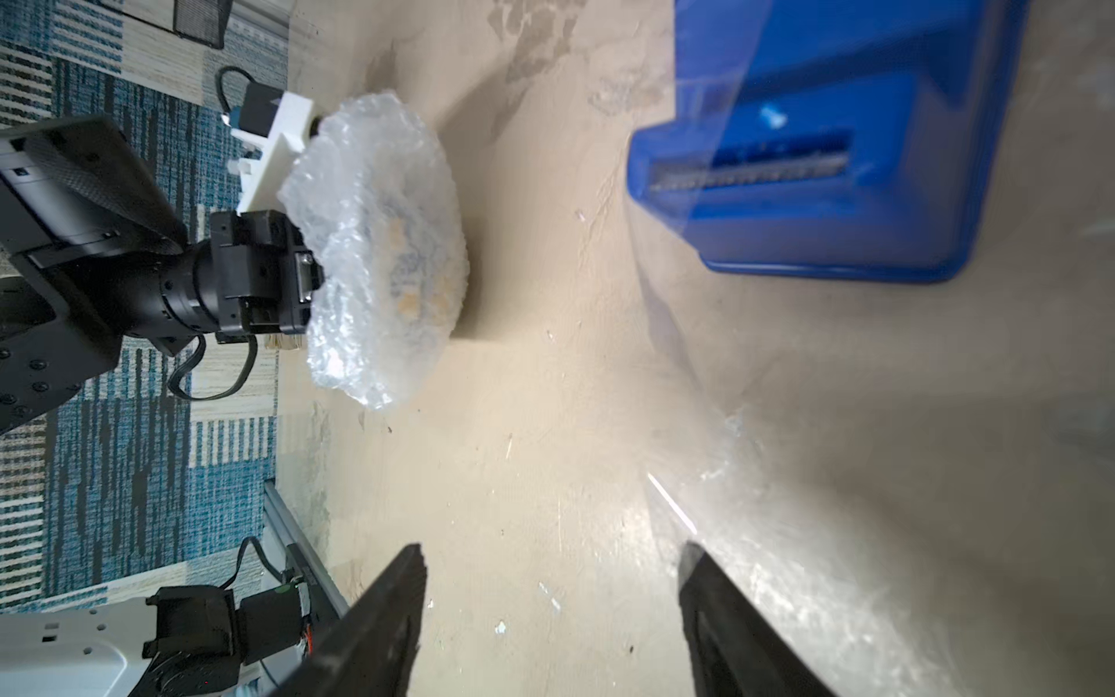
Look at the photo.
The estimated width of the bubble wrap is 6.3cm.
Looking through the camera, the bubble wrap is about 14.9cm away.
